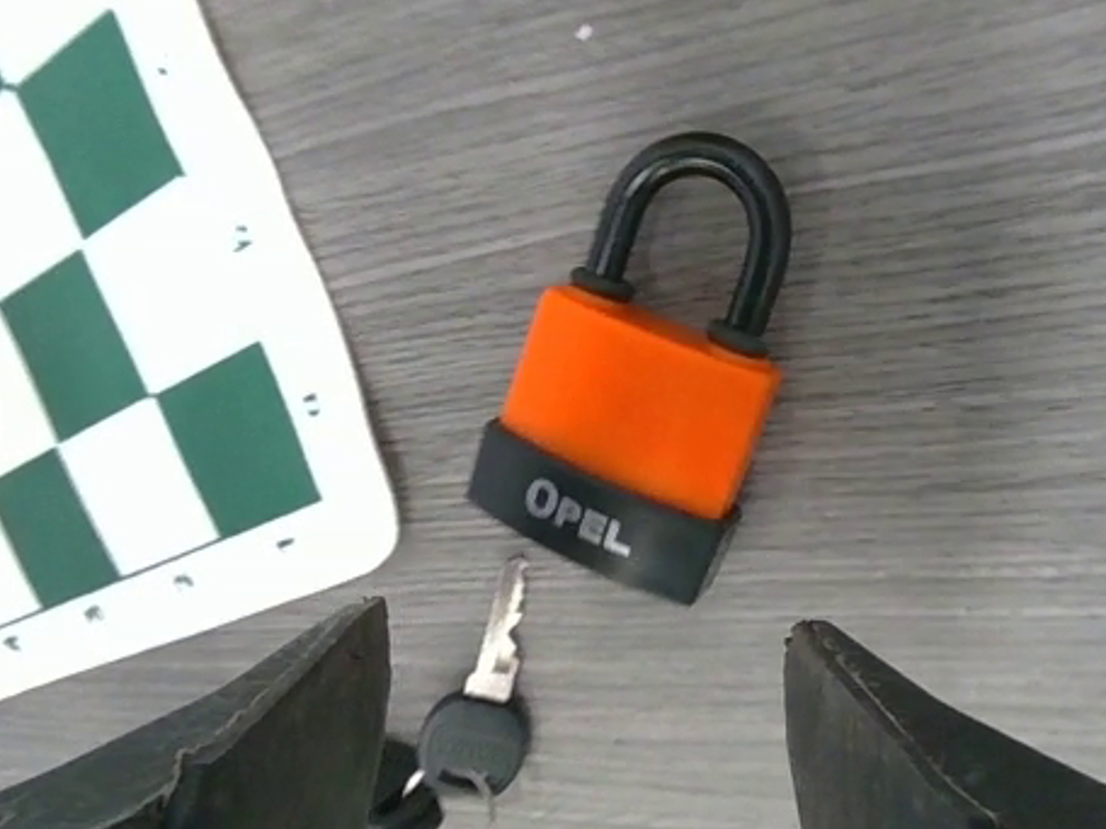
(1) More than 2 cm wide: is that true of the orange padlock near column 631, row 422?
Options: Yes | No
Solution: Yes
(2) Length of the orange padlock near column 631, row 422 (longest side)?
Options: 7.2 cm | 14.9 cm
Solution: 7.2 cm
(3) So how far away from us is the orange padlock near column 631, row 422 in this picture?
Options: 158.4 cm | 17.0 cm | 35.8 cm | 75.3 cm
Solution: 17.0 cm
